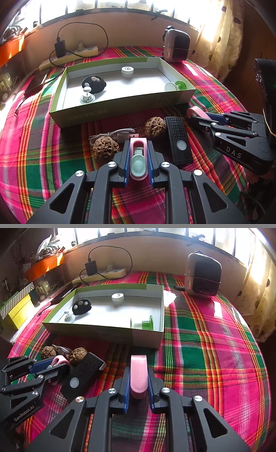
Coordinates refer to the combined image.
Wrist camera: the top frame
the open green-and-white box at column 120, row 107 z-depth:
6 inches.
width (the white puck at column 127, row 70):
1 inch.
line length the lid at column 193, row 110 to the open green-and-white box at column 120, row 107:
4 inches.
camera-nearest of the green spool at column 180, row 85 and the white knob at column 87, row 96:
The white knob.
distance camera to the mint insert at column 138, row 163:
4 inches.
